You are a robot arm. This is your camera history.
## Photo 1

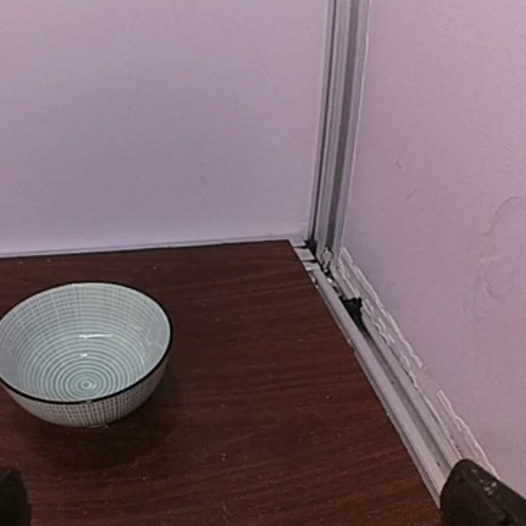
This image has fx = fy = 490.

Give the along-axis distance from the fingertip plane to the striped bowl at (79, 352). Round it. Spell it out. Nineteen centimetres.
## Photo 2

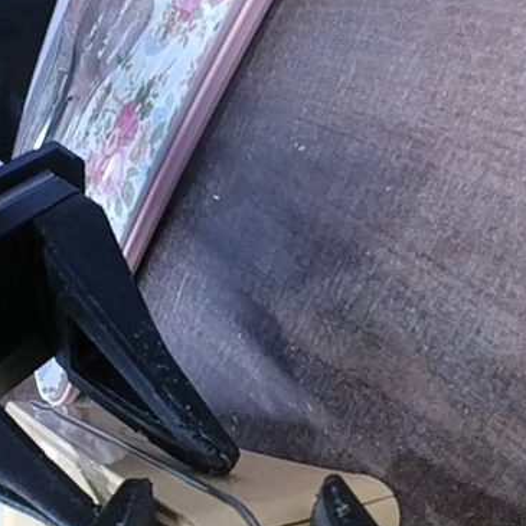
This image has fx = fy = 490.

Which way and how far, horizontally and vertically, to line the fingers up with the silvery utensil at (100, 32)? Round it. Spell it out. Nine centimetres to the left and nine centimetres up.
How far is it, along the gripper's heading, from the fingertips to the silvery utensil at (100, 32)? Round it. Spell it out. Twenty-six centimetres.
